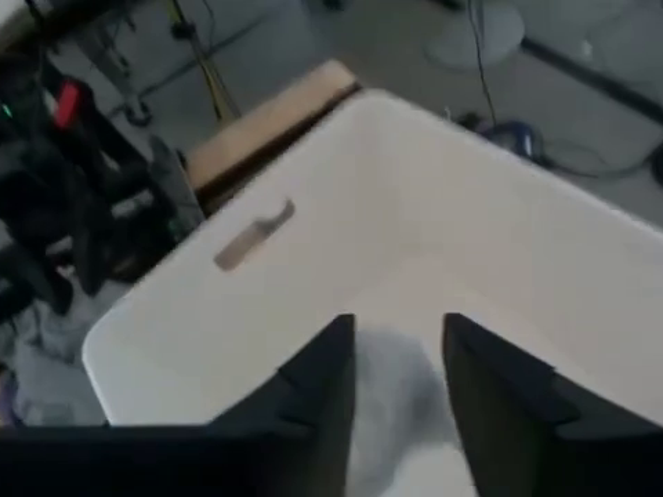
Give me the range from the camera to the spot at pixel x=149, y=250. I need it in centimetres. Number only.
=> 60.8
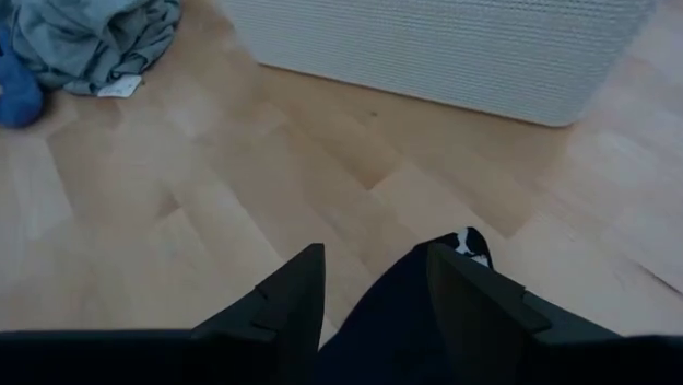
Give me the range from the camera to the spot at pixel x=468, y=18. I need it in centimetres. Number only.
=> 23.7
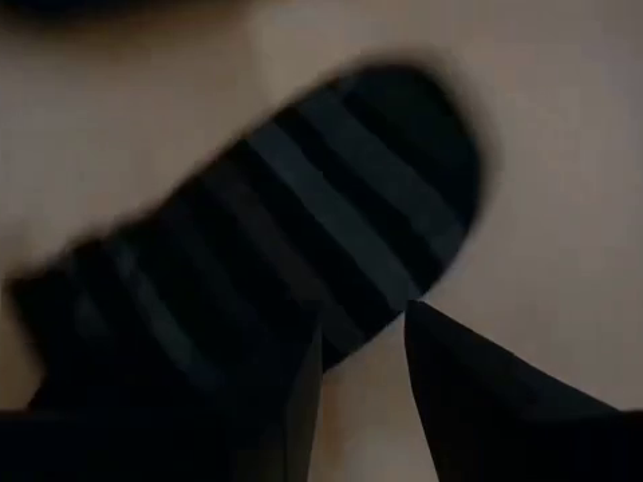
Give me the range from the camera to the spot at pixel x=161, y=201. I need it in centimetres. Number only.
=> 13.2
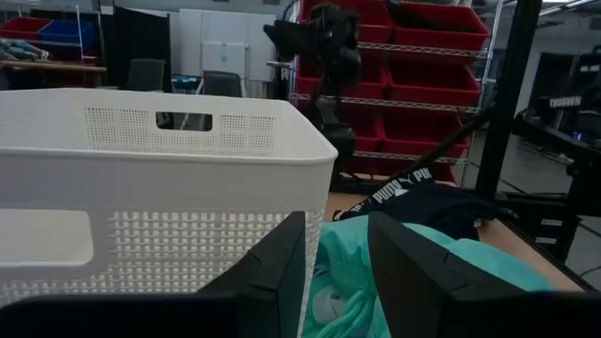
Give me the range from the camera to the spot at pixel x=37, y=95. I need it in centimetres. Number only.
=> 38.9
